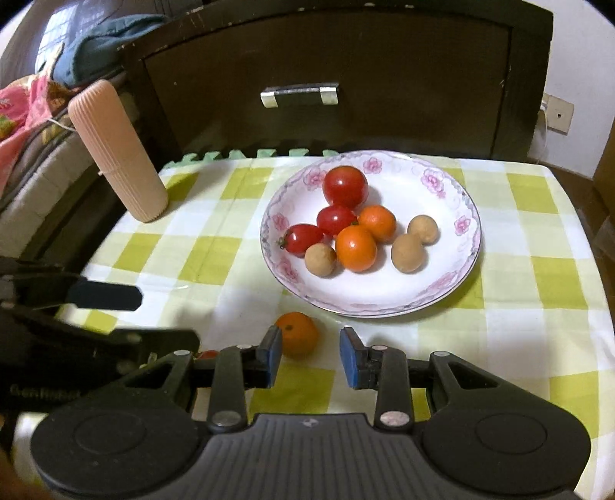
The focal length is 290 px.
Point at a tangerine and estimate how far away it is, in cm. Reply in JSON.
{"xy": [355, 245], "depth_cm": 21.1}
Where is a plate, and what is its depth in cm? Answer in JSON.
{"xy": [411, 186], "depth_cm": 26.3}
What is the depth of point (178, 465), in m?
0.039
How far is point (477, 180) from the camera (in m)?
0.265
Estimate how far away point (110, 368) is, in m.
0.082
